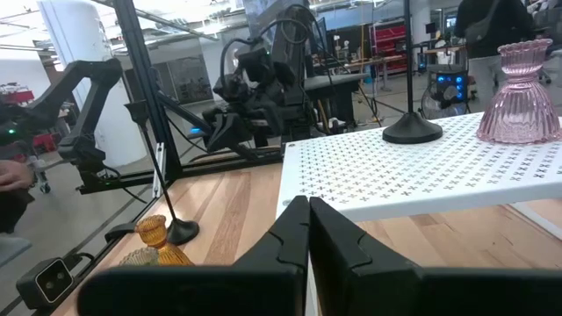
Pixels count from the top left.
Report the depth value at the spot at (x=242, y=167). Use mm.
Depth: 793 mm.
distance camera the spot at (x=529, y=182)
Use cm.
The spot at (x=529, y=182) sits about 21 cm away.
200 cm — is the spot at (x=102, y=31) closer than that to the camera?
nope
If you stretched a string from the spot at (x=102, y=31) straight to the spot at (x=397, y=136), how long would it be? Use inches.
It's about 160 in.
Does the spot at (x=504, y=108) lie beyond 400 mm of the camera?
nope
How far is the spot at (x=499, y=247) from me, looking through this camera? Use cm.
Its depth is about 35 cm.
